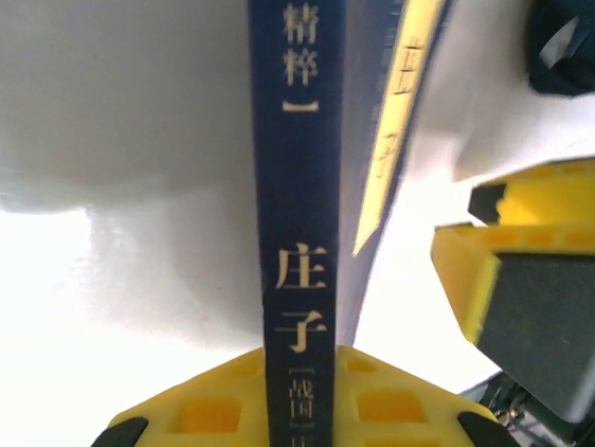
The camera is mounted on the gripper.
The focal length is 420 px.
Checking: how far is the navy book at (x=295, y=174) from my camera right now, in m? approximately 0.043 m
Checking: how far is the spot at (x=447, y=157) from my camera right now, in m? approximately 0.189 m
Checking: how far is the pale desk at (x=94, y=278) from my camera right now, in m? approximately 0.119 m
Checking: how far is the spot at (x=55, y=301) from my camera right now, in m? approximately 0.115 m
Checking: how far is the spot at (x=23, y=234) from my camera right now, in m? approximately 0.102 m
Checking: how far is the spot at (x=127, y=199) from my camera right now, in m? approximately 0.113 m
